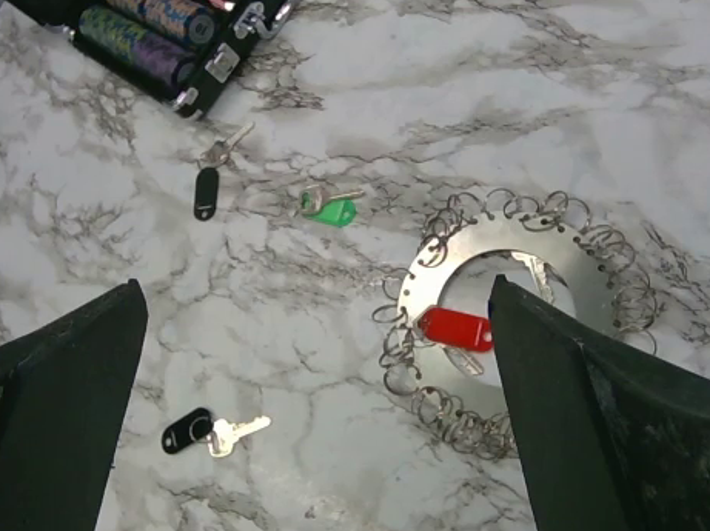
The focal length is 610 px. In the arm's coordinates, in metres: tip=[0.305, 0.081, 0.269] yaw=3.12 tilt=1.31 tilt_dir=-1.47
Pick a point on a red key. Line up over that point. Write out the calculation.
Red key: pixel (465, 331)
Where the gripper would land: (509, 403)
Error right in the picture: about -0.020 m
Error up in the picture: about 0.045 m
Picture right, in the arm's axes = (cos(yaw), sin(yaw)) = (cos(3.12), sin(3.12)) = (-1.000, 0.022)
Picture up, in the arm's axes = (-sin(yaw), cos(yaw)) = (-0.022, -1.000)
Move = error right * picture right + error up * picture up = -0.020 * (-1.000, 0.022) + 0.045 * (-0.022, -1.000) = (0.019, -0.045) m
Goal = tip + move = (0.305, 0.081) + (0.019, -0.045) = (0.324, 0.036) m
Distance to move = sqrt(0.019^2 + (-0.045)^2) = 0.049 m
Lined up before the move (within 0.02 m)? 0.049 >= 0.02, so no
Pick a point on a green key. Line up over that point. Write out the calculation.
Green key: pixel (339, 213)
Where the gripper would land: (509, 403)
Error right in the picture: about -0.107 m
Error up in the picture: about 0.144 m
Picture right, in the arm's axes = (cos(yaw), sin(yaw)) = (cos(3.12), sin(3.12)) = (-1.000, 0.022)
Picture up, in the arm's axes = (-sin(yaw), cos(yaw)) = (-0.022, -1.000)
Move = error right * picture right + error up * picture up = -0.107 * (-1.000, 0.022) + 0.144 * (-0.022, -1.000) = (0.104, -0.146) m
Goal = tip + move = (0.305, 0.081) + (0.104, -0.146) = (0.409, -0.065) m
Distance to move = sqrt(0.104^2 + (-0.146)^2) = 0.179 m
Lined up before the move (within 0.02 m)? 0.179 >= 0.02, so no
